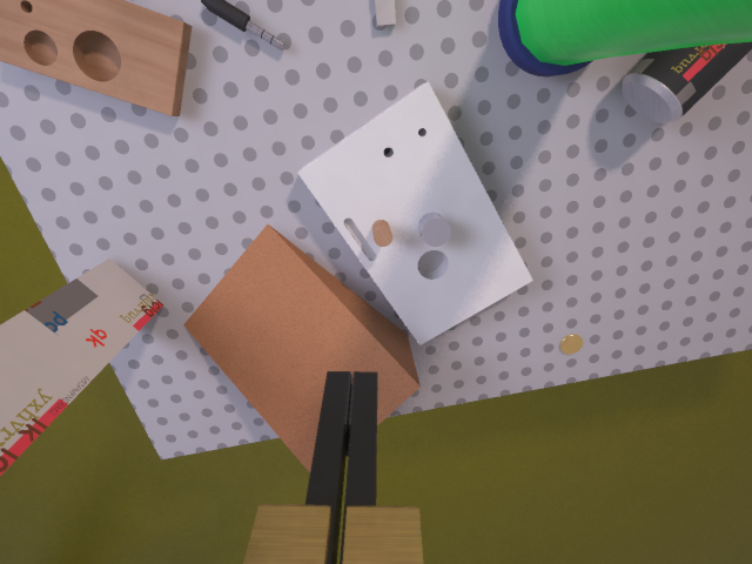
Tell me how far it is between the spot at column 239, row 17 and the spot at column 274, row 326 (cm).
25
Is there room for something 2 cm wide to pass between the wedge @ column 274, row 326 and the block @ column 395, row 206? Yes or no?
no
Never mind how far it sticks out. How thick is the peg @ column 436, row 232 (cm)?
2
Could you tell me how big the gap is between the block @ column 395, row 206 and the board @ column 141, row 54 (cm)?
10
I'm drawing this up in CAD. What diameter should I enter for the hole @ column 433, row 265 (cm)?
3
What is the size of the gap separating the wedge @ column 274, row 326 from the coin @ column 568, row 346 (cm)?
17
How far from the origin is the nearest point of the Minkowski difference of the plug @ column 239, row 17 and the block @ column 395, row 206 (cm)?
8
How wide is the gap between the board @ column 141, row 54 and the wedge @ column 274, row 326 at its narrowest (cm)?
11
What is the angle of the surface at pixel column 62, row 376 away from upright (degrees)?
0
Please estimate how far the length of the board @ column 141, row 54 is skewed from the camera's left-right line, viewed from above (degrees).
18
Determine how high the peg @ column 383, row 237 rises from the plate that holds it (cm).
3
